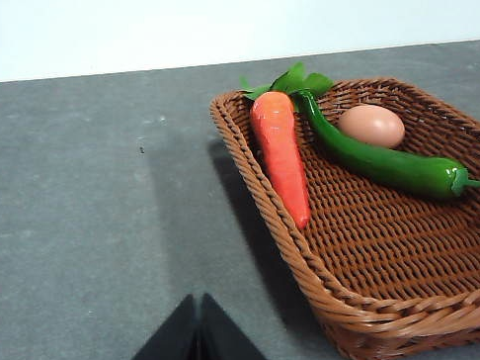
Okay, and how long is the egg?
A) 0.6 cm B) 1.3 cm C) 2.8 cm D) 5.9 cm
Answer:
D
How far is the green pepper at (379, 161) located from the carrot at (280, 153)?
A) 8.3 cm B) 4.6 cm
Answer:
A
